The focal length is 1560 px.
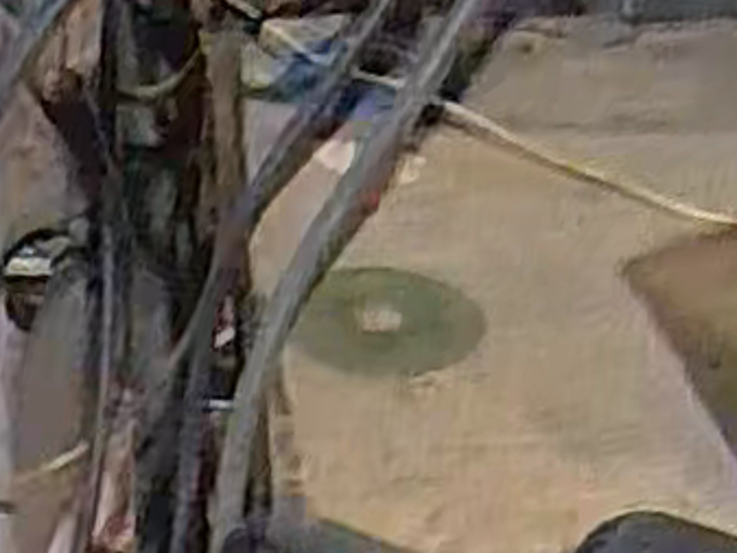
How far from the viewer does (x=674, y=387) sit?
513 mm

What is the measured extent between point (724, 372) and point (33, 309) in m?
0.687

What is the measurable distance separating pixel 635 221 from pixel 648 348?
9.4cm

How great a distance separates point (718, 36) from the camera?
2.640 ft

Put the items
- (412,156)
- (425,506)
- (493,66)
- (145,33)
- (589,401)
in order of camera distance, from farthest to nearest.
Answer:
(145,33) > (493,66) > (412,156) > (589,401) > (425,506)

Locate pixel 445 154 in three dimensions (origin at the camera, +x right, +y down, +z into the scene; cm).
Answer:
(3.3, -5.2, 66.1)

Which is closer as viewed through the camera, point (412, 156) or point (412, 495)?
point (412, 495)

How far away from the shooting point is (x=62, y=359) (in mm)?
1110

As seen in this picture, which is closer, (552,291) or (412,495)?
(412,495)

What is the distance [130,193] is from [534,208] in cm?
41.7

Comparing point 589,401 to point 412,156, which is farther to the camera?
point 412,156

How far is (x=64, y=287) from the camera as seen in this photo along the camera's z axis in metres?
1.071

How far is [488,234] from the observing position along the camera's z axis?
1.998 ft

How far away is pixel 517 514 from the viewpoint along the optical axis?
0.458 metres

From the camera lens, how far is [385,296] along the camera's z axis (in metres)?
0.554

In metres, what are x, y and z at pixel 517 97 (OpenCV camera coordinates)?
(0.070, -0.084, 0.731)

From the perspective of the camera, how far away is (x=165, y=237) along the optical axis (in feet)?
3.295

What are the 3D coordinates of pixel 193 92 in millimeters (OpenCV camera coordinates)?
(-99, -104, 883)

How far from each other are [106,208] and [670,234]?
486mm

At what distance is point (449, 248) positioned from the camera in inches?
23.48

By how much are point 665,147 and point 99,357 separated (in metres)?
0.533

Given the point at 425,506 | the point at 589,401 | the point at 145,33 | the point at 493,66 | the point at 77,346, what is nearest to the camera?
the point at 425,506

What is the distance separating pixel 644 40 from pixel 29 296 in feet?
1.661
